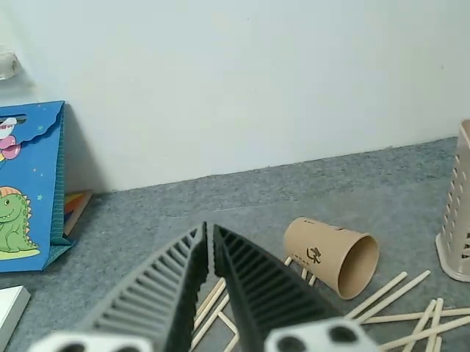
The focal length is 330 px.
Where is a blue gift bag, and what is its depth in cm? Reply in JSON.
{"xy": [29, 184], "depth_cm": 48.7}
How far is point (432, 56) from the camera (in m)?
0.497
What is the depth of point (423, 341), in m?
0.311
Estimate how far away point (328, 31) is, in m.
0.477
